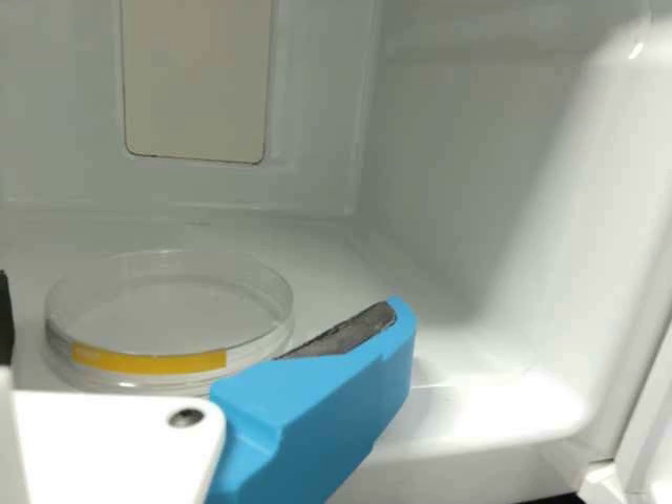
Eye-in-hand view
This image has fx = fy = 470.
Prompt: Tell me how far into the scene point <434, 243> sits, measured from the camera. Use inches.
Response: approximately 11.2 inches

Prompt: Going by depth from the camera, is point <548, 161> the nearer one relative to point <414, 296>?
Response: yes

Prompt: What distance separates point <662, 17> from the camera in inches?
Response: approximately 5.8 inches

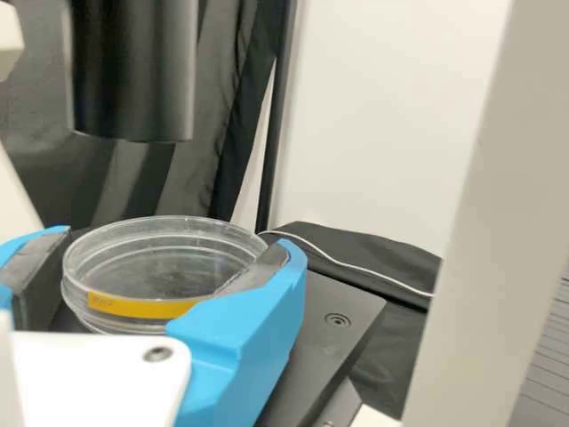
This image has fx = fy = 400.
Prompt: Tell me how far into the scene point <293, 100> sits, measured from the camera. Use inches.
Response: approximately 32.4 inches

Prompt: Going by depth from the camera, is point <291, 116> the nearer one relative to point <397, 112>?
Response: no

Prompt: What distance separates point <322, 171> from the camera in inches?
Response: approximately 32.5 inches

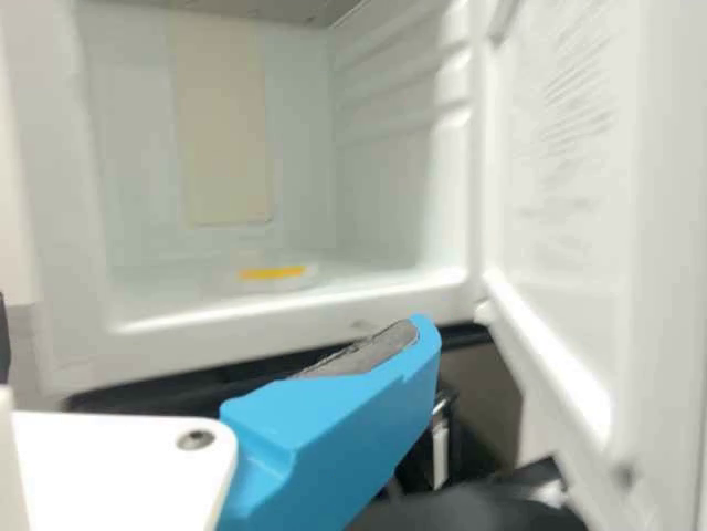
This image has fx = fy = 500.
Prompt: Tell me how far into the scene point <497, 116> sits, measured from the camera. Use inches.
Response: approximately 14.5 inches

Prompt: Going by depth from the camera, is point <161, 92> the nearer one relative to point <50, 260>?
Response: no

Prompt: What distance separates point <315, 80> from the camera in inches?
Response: approximately 23.3 inches

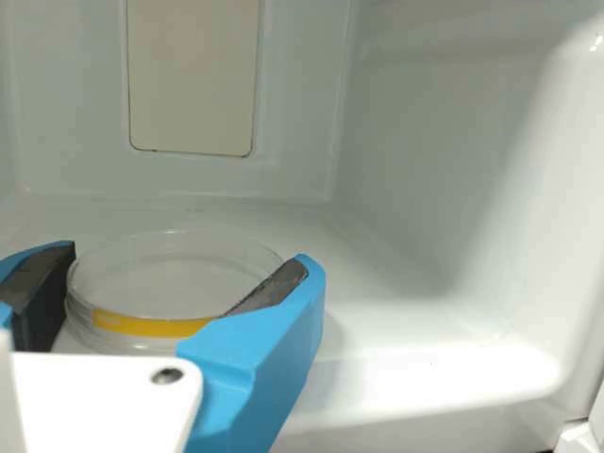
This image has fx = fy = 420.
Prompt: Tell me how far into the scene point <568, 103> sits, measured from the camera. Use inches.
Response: approximately 6.6 inches

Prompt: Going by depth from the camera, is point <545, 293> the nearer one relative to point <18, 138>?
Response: yes

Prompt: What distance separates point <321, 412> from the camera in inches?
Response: approximately 5.6 inches

